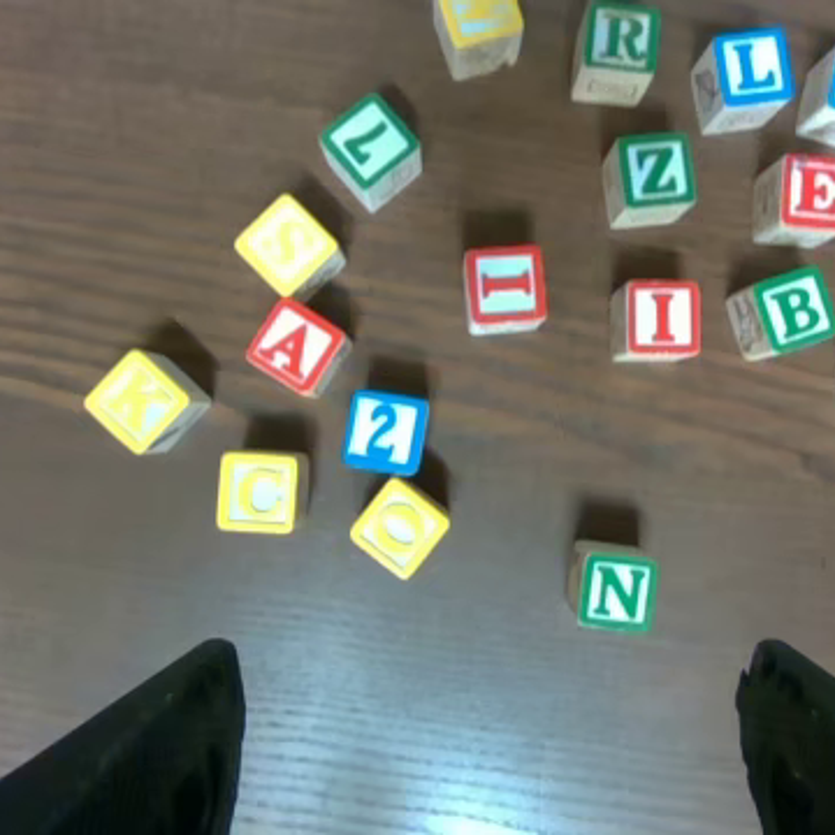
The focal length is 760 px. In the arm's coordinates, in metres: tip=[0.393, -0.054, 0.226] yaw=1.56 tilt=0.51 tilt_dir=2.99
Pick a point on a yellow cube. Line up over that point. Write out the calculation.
Yellow cube: at (400, 529)
Where the gripper would land: (440, 527)
Error right in the image ~ -0.015 m
Error up in the image ~ -0.001 m
Image right, in the arm's axes = (cos(yaw), sin(yaw)) = (cos(1.56), sin(1.56)) = (0.011, 1.000)
Image up, in the arm's axes = (-sin(yaw), cos(yaw)) = (-1.000, 0.011)
Move = error right * image right + error up * image up = -0.015 * (0.011, 1.000) + (-0.001) * (-1.000, 0.011) = (0.001, -0.015) m
Target = tip + move = (0.393, -0.054) + (0.001, -0.015) = (0.394, -0.069) m
Distance to move = sqrt(0.001**2 + (-0.015)**2) = 0.015 m
Lined up before moving (within 0.02 m)? 0.015 < 0.02, so yes
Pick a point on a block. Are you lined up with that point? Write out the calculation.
Block: at (147, 402)
Where the gripper would land: (440, 527)
Error right in the image ~ -0.114 m
Error up in the image ~ 0.047 m
Image right, in the arm's axes = (cos(yaw), sin(yaw)) = (cos(1.56), sin(1.56)) = (0.011, 1.000)
Image up, in the arm's axes = (-sin(yaw), cos(yaw)) = (-1.000, 0.011)
Move = error right * image right + error up * image up = -0.114 * (0.011, 1.000) + 0.047 * (-1.000, 0.011) = (-0.048, -0.113) m
Target = tip + move = (0.393, -0.054) + (-0.048, -0.113) = (0.345, -0.167) m
Distance to move = sqrt((-0.048)**2 + (-0.113)**2) = 0.123 m
Lined up (within 0.02 m)? 0.123 >= 0.02, so no
